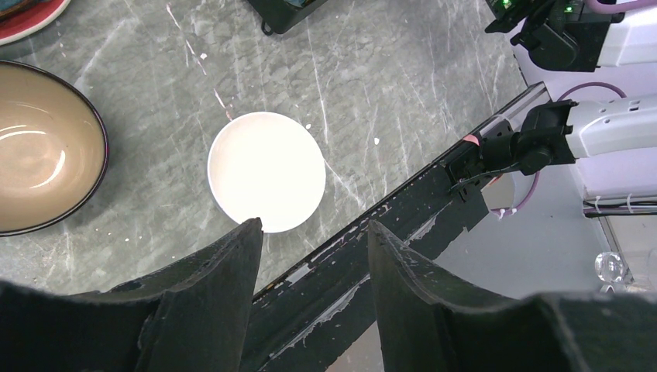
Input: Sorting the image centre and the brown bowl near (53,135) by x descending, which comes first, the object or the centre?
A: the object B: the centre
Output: B: the centre
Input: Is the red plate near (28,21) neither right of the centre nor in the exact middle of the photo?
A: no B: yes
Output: B: yes
